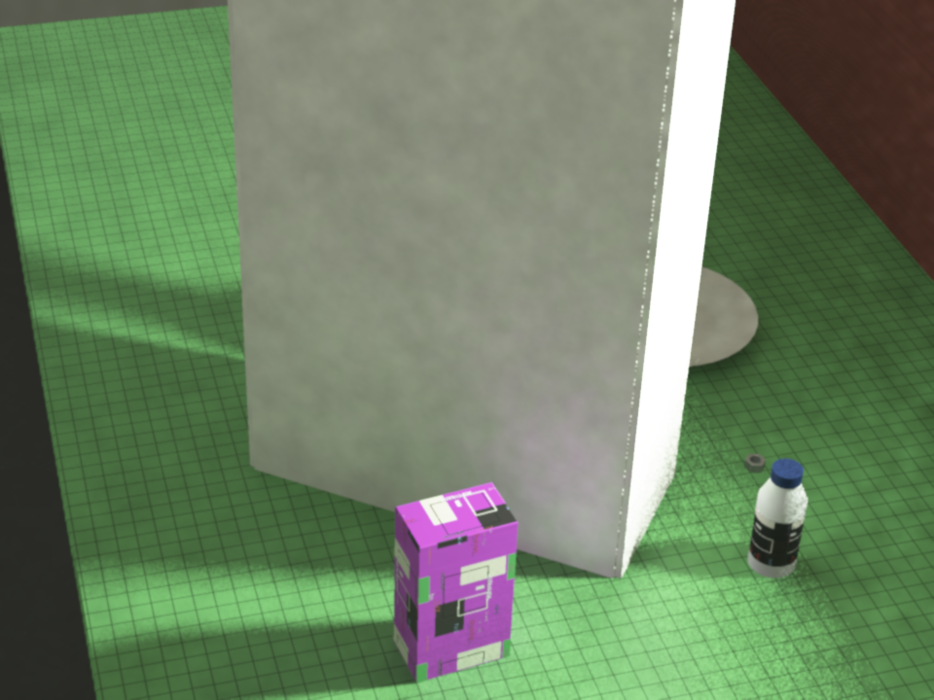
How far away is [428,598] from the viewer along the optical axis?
1636mm

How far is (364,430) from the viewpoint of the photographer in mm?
1837

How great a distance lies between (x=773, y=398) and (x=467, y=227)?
1.815 ft

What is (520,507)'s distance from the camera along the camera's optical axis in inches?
71.30

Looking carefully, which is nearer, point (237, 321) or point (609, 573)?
point (609, 573)

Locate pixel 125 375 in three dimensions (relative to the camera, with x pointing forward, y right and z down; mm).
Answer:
(2052, -377, 28)

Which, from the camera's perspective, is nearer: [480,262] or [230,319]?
[480,262]

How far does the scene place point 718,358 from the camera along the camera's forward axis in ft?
6.836

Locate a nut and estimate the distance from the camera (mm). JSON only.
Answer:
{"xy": [755, 463], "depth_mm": 1963}

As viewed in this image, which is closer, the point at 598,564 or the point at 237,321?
the point at 598,564

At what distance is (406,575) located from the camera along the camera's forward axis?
5.417 ft

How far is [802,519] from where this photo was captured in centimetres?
178.8

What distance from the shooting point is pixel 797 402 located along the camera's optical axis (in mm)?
2052

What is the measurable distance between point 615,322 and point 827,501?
1.338 ft

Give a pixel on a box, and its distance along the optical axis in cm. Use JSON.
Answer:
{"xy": [453, 580], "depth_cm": 163.6}

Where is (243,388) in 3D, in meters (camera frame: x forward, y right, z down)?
(2.041, -0.245, 0.042)

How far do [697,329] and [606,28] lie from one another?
72.1 centimetres

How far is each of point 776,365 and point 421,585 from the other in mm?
650

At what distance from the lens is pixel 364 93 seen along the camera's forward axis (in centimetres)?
161.5
